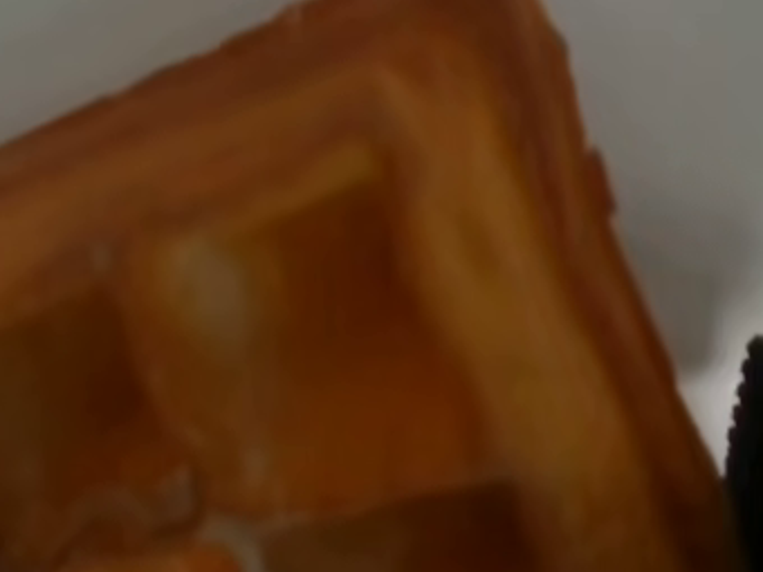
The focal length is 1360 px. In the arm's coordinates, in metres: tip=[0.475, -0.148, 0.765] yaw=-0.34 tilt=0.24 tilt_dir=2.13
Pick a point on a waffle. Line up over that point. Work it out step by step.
Waffle: pixel (265, 303)
Spot straight below the gripper: (252, 440)
Offset right in the image ≈ 0.003 m
Offset up in the image ≈ 0.019 m
Image right, in the arm's axes = (cos(yaw), sin(yaw)) = (cos(-0.34), sin(-0.34)) = (0.943, -0.333)
Image up, in the arm's axes = (-sin(yaw), cos(yaw)) = (0.333, 0.943)
Move = offset right · image right + offset up · image up = 0.003 · (0.943, -0.333) + 0.019 · (0.333, 0.943) = (0.009, 0.017) m
Target = tip + move = (0.475, -0.148) + (0.009, 0.017) = (0.484, -0.131) m
Distance to move = √(0.009² + 0.017²) = 0.019 m
Lined up to begin with (within 0.02 m)? 0.019 < 0.02, so yes
